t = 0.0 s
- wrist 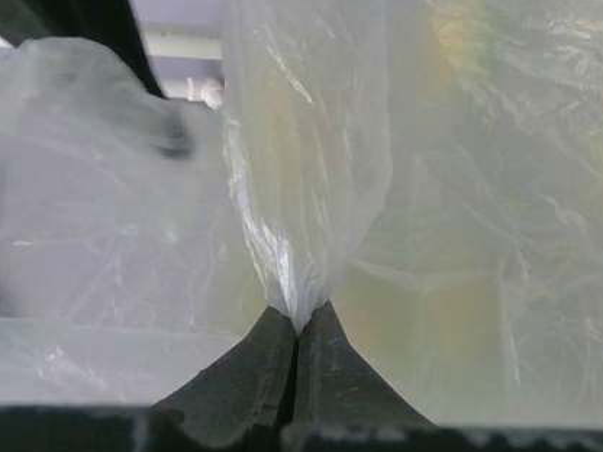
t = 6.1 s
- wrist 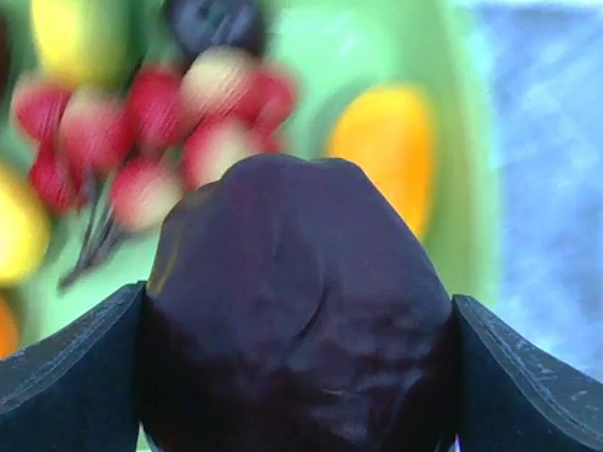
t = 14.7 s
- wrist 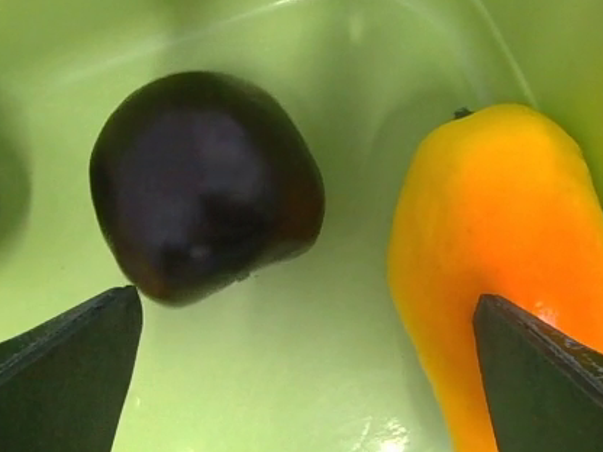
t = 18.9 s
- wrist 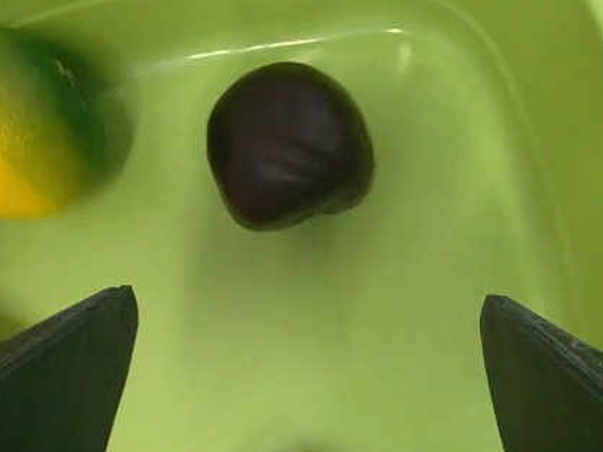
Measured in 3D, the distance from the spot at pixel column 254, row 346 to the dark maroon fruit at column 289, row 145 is 9.4 cm.
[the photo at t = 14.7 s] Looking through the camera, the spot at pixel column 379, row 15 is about 19.7 cm away.
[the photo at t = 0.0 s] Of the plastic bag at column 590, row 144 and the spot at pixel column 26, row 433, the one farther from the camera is the plastic bag at column 590, row 144.
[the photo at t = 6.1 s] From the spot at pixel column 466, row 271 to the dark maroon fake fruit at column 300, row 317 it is 21.8 cm.
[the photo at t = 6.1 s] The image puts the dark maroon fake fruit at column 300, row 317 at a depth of 11.5 cm.
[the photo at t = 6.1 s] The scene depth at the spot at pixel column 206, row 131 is 29.7 cm.
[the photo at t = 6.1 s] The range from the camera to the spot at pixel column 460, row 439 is 12.8 cm.
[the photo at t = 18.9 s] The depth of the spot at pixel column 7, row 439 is 9.4 cm.
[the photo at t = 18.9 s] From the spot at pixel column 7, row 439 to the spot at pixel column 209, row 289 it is 17.9 cm.
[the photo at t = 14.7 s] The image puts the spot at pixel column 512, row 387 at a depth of 11.8 cm.
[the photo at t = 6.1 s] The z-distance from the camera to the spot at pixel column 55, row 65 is 33.7 cm.
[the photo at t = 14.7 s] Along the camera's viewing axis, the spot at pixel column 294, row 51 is 20.4 cm out.
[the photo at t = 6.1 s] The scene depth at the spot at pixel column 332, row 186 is 13.4 cm.
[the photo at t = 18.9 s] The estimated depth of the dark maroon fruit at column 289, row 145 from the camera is 22.1 cm.
